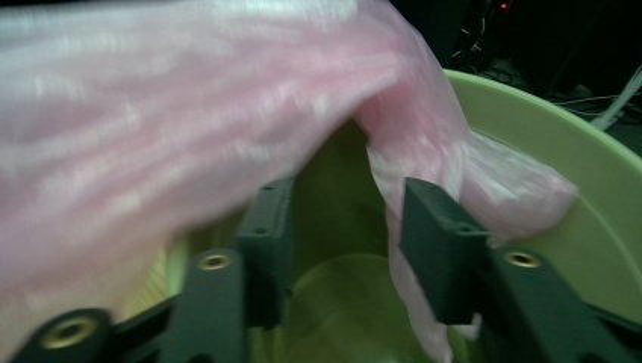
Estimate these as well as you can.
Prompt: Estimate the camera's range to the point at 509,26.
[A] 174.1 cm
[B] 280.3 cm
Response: A

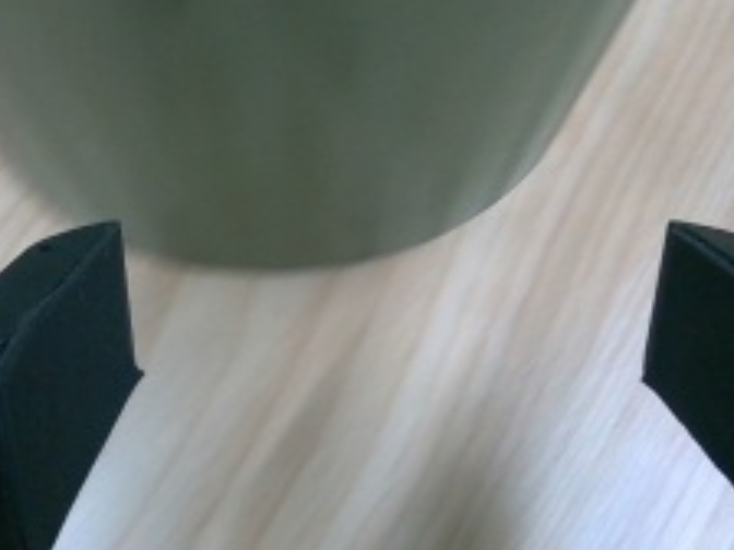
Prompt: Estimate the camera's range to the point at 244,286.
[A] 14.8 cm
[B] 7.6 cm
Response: A

